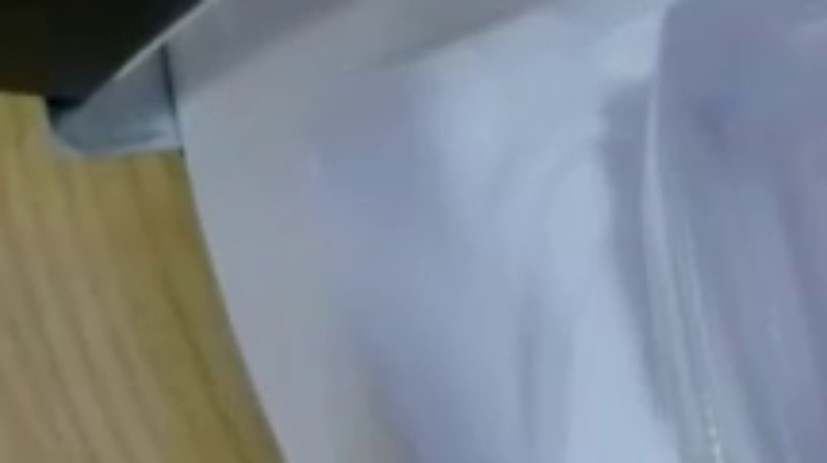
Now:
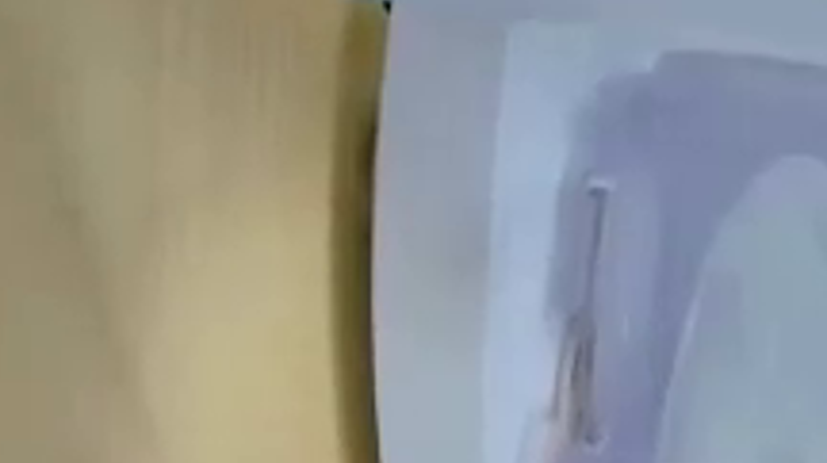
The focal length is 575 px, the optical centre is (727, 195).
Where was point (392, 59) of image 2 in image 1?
[200, 228]
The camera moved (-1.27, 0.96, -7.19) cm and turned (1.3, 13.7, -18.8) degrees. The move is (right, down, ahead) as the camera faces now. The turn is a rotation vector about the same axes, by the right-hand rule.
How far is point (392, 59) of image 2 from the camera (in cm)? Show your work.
In image 1: (200, 228)
Lens distortion: too large to triangulate
Depth ≈ 12.0 cm
